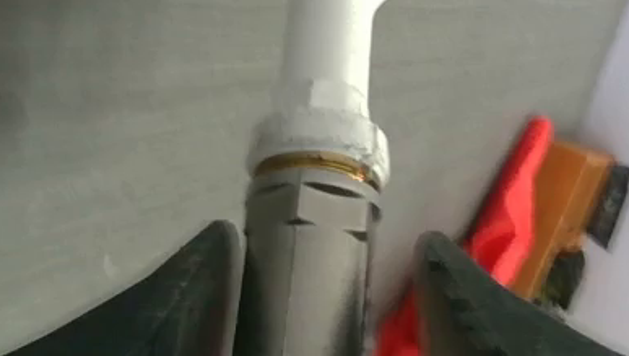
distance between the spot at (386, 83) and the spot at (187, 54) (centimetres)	12.9
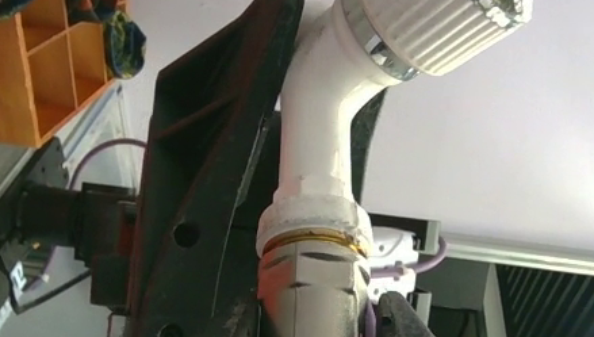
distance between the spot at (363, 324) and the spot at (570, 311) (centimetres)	431.1
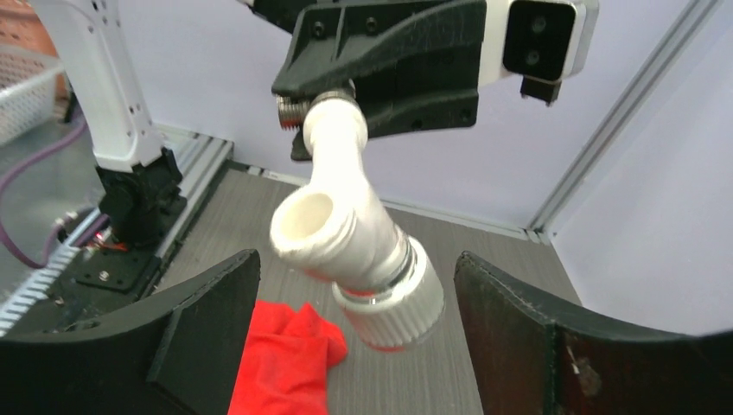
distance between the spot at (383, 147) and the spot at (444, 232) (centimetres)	21.7
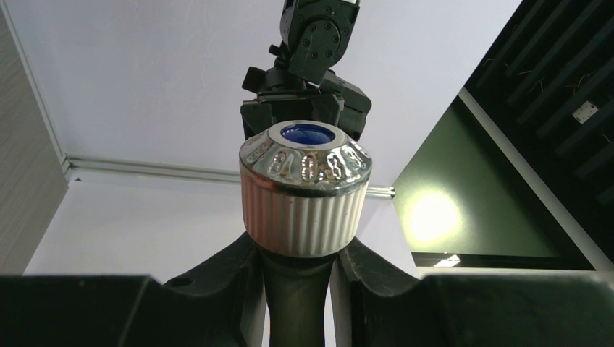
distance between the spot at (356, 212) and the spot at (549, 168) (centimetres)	214.7
